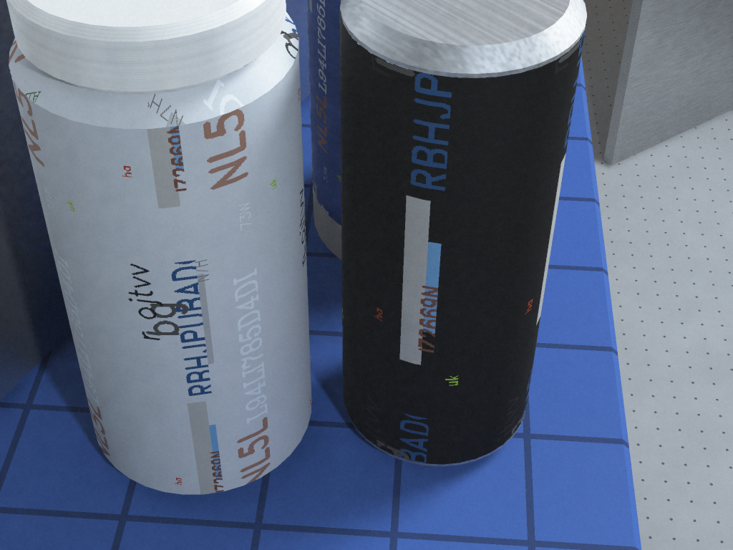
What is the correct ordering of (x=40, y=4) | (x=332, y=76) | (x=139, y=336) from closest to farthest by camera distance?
(x=40, y=4) → (x=139, y=336) → (x=332, y=76)

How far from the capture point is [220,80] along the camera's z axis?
0.759 ft

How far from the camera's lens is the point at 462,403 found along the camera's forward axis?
30.0 cm

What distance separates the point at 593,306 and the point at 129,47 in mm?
198

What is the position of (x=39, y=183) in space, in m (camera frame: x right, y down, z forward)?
(-0.072, -0.020, 0.255)

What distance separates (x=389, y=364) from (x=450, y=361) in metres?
0.02

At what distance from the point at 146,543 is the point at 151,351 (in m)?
0.06

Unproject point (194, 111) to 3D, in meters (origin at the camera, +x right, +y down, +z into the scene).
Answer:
(-0.034, -0.032, 0.229)

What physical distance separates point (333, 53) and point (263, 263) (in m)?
0.09

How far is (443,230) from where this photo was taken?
260 mm

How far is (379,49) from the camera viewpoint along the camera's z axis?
237 mm

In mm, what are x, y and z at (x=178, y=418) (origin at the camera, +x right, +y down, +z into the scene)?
(-46, 35, 286)

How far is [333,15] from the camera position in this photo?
0.32 m

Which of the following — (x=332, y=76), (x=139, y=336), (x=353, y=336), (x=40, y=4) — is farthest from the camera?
(x=332, y=76)

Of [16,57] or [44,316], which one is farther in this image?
[44,316]

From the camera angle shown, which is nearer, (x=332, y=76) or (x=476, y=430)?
(x=476, y=430)

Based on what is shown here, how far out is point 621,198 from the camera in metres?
1.38

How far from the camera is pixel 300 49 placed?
0.43 meters

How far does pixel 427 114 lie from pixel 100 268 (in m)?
0.08

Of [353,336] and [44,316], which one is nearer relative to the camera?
[353,336]

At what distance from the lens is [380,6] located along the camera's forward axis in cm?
24.3

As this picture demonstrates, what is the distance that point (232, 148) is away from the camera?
0.24 meters

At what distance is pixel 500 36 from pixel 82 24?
0.08m
